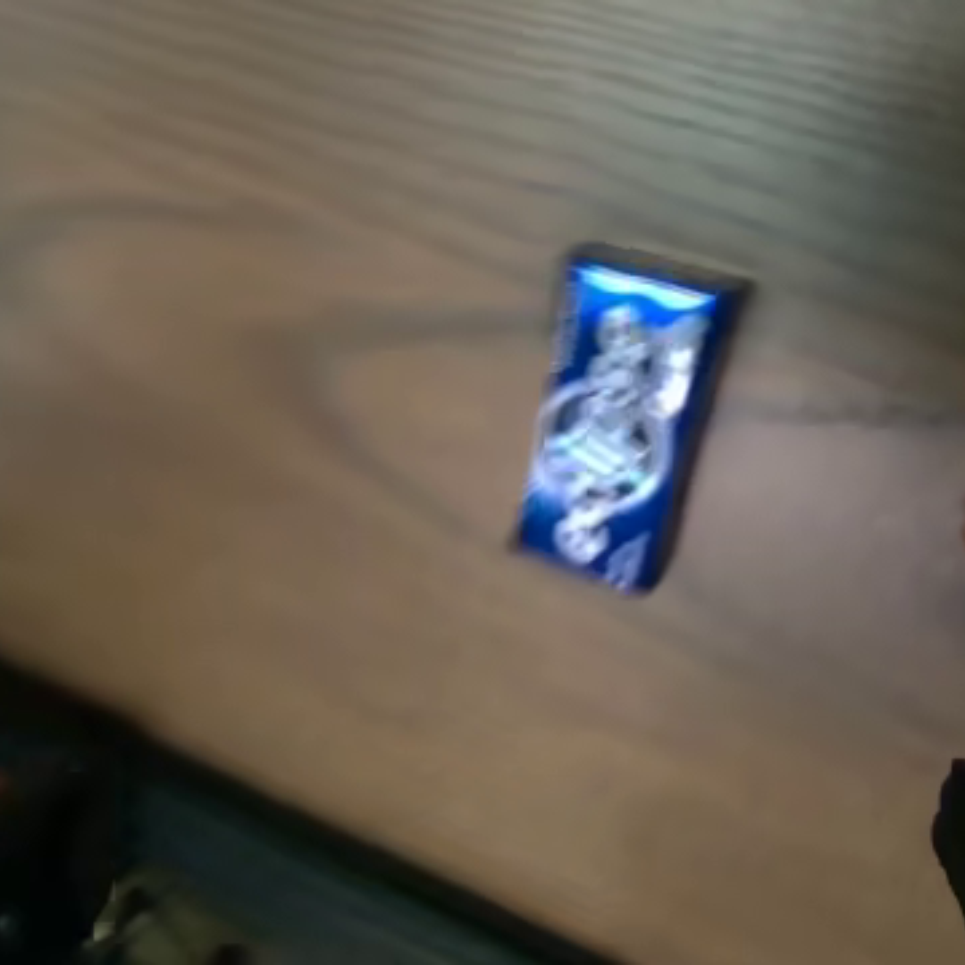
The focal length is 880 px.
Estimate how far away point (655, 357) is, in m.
0.199
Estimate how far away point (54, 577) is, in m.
0.343
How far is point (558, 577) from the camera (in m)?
0.253
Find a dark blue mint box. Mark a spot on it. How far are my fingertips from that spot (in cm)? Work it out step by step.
Where the fingertips would meet: pixel (542, 760), depth: about 9.9 cm
Dark blue mint box: pixel (647, 309), depth: about 19.6 cm
Ahead = object depth - fingertip depth = 19.6 - 9.9 = 9.7 cm
Right of the fingertips: about 2.4 cm
Down from the fingertips: about -7.1 cm
Distance = sqrt(ahead^2 + right^2 + down^2) = sqrt(9.7^2 + 2.4^2 + (-7.1)^2) = 12.3 cm
